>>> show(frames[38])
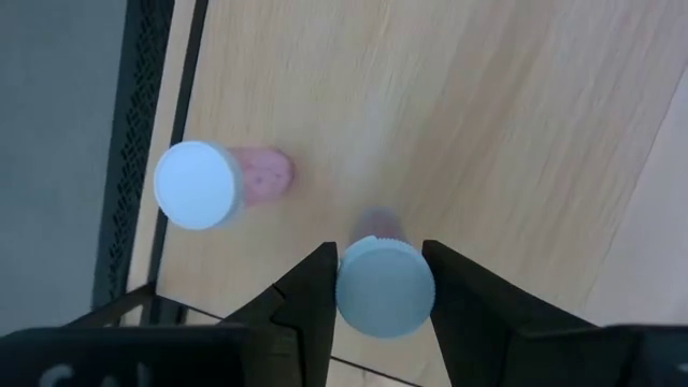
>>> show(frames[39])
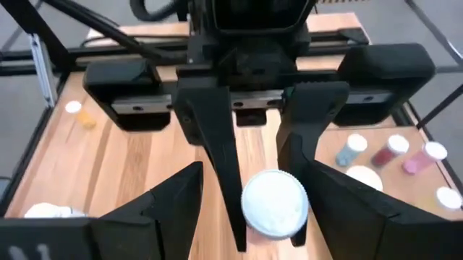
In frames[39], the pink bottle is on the right.
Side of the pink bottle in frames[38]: left.
